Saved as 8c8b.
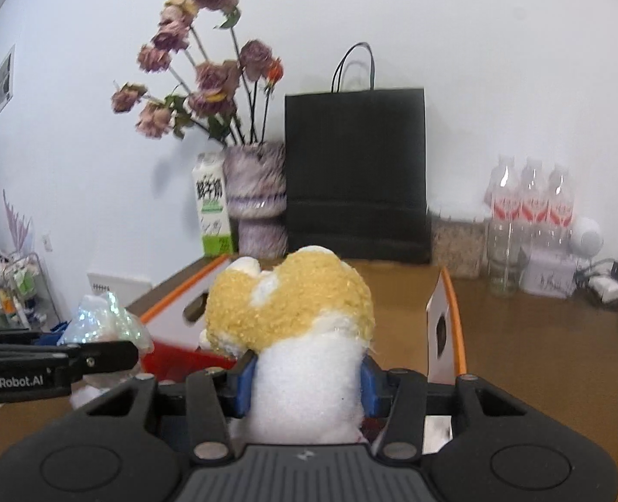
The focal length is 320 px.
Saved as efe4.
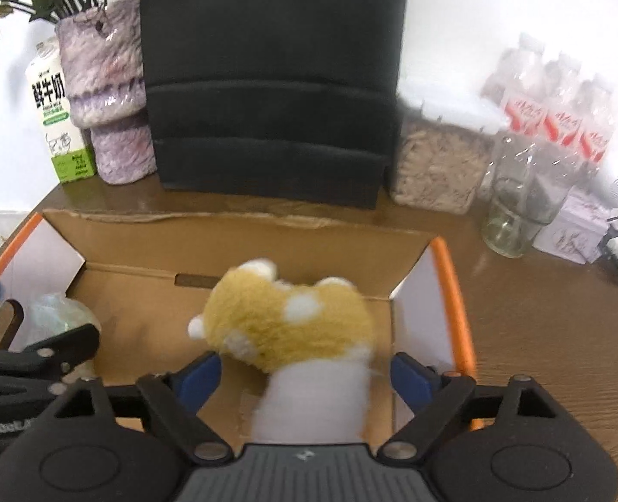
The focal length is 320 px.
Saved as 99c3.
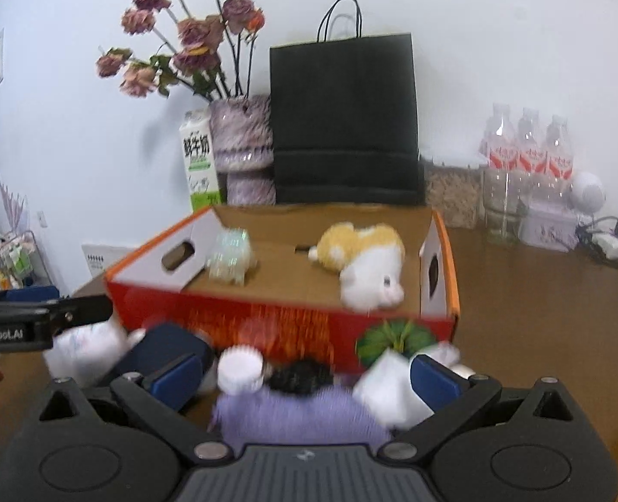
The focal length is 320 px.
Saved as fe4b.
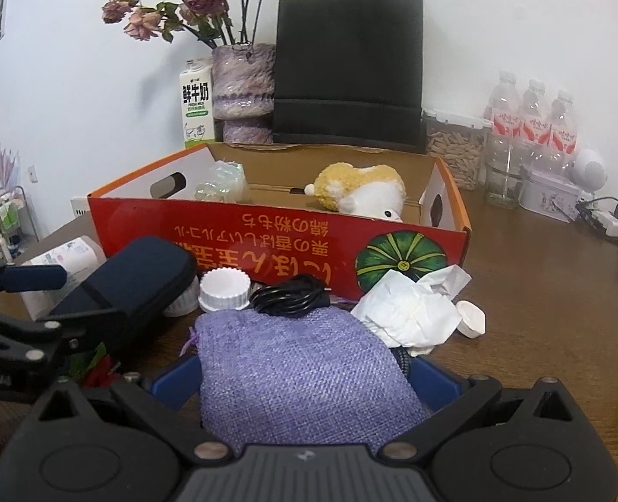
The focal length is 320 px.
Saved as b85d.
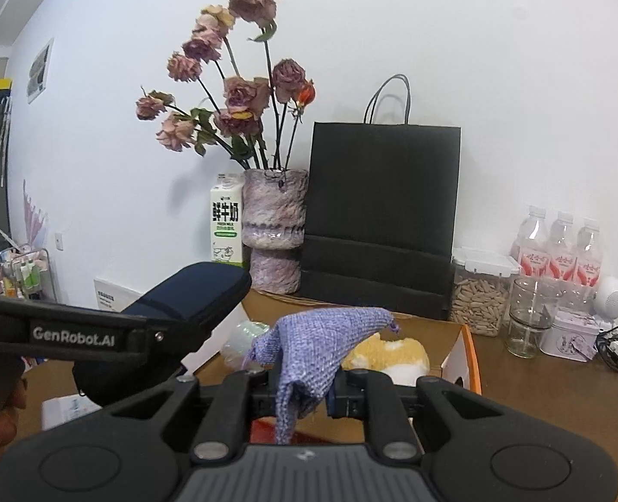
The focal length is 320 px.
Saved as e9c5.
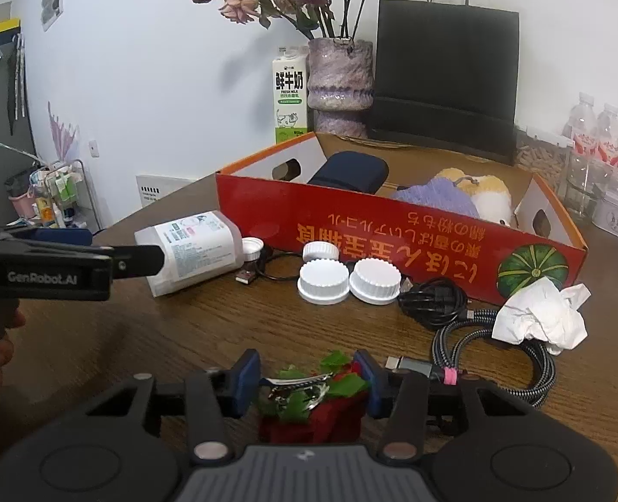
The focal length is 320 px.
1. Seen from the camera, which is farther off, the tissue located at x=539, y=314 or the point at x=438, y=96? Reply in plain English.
Farther: the point at x=438, y=96
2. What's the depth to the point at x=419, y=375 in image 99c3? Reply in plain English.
Estimated at 4.7 in.
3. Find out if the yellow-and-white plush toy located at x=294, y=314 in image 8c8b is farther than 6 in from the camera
nope
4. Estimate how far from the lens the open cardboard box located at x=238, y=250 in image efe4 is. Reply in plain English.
That's 8.7 in.
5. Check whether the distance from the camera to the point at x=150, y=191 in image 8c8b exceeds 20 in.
yep
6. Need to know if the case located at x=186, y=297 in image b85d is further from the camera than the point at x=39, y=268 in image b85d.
nope
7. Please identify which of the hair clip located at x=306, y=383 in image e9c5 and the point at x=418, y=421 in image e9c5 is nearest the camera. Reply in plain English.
The point at x=418, y=421 in image e9c5 is closest.
